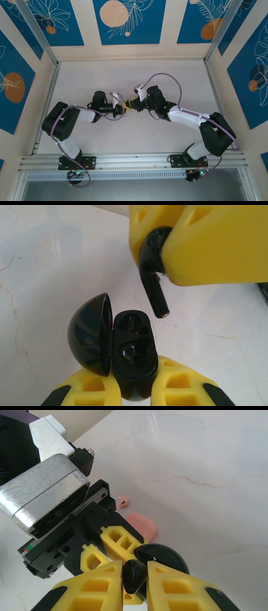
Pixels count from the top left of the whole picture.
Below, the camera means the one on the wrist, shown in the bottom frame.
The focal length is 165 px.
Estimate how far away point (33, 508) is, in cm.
7.9
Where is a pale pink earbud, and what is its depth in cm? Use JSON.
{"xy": [123, 501], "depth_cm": 31.0}
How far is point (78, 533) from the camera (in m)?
0.123
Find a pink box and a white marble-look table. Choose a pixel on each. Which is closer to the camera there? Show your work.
Pink box: pixel (143, 525), depth ~ 25.8 cm
White marble-look table: pixel (201, 460), depth ~ 31.2 cm
Depths: 25.8 < 31.2
Answer: pink box
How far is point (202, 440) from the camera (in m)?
0.339
